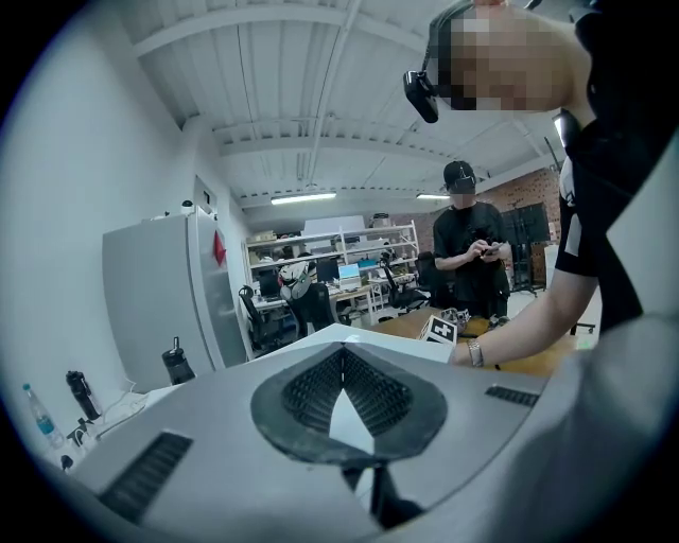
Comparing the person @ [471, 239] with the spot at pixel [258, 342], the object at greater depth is the spot at pixel [258, 342].
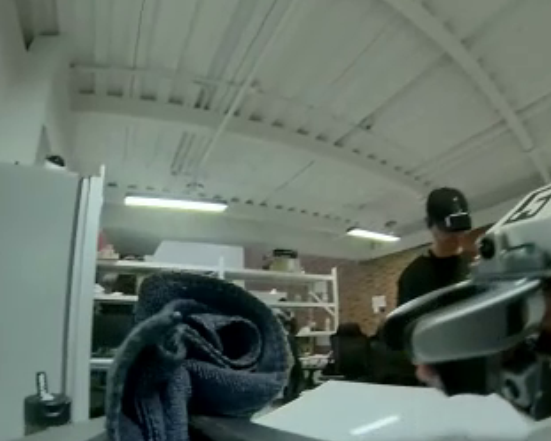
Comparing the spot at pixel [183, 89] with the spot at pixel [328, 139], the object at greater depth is the spot at pixel [328, 139].
